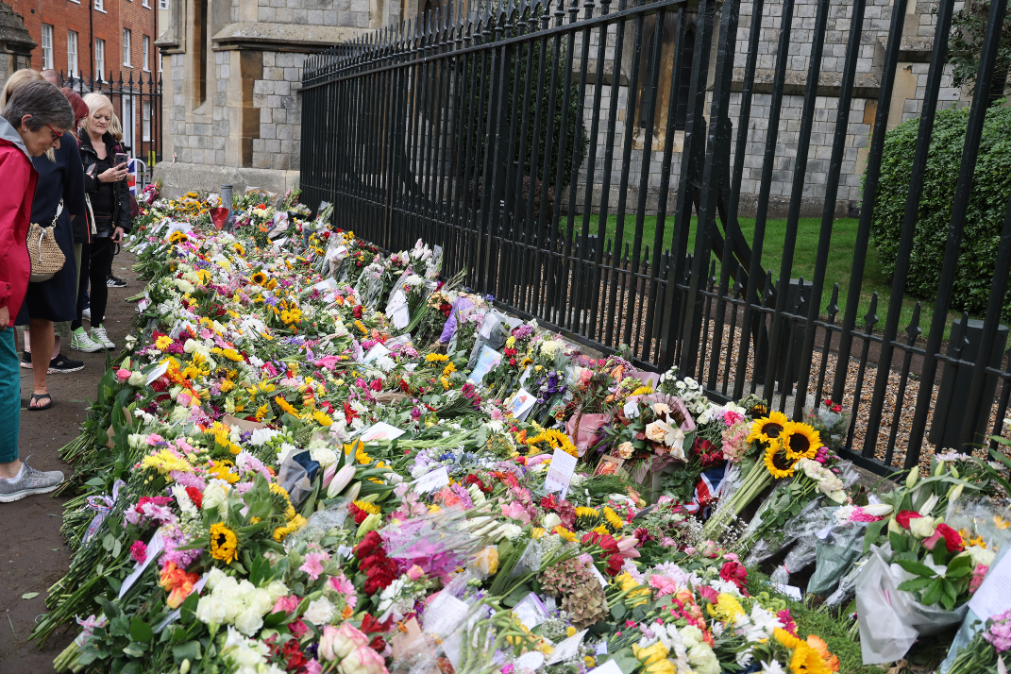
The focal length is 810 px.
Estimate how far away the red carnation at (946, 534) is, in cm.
250.8
